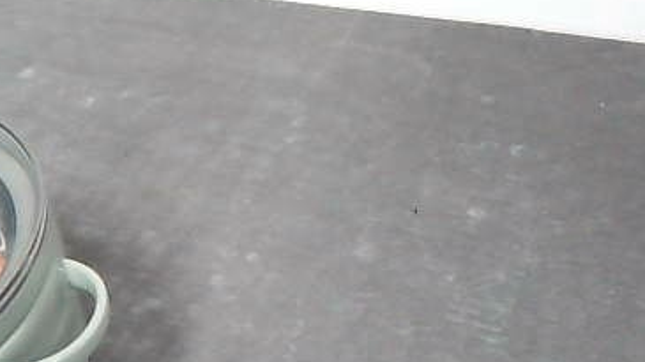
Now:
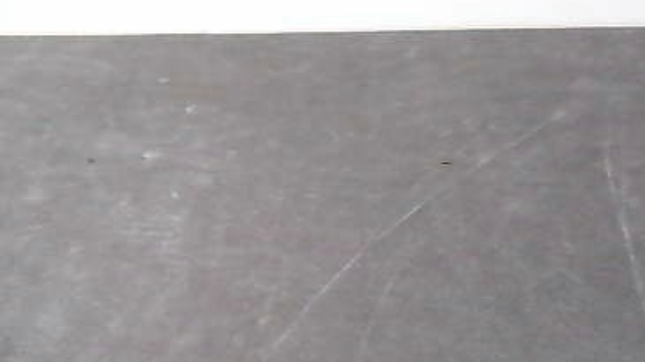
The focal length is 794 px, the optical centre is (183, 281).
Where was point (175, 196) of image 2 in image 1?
[501, 277]
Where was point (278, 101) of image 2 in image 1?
[611, 153]
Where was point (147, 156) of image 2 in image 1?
[472, 214]
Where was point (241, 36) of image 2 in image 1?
[571, 37]
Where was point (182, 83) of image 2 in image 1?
[507, 108]
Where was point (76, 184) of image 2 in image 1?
[404, 242]
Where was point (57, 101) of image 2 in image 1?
[379, 117]
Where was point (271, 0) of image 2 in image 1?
[615, 3]
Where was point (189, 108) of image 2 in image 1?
[515, 149]
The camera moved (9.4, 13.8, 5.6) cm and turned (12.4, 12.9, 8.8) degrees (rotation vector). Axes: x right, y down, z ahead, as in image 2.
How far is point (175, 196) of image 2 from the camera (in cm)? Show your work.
In image 1: (501, 277)
Lens distortion: small
Without the rotation = (501, 277) rotated by (-12.4, -12.9, -8.8) degrees = (320, 413)
Parallax in y = 413 − 196 = 217 px
Pixels from centre = 413 − 281 = 132 px
Depth = (focal length × move down − pixels from centre × move ahead) / parallax = (794 × 13.8 − 132 × 5.6) / 217 = (10957.2 − 739.2) / 217 = 10218 / 217 = 47.1 cm
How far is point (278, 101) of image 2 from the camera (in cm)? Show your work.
In image 1: (611, 153)
Lens distortion: small
Without the rotation = (611, 153) rotated by (-12.4, -12.9, -8.8) degrees = (388, 285)
Parallax in y = 285 − 101 = 184 px
Pixels from centre = 285 − 281 = 4 px
Depth = (focal length × move down − pixels from centre × move ahead) / parallax = (794 × 13.8 − 4 × 5.6) / 184 = (10957.2 − 22.4) / 184 = 10934.8 / 184 = 59.4 cm
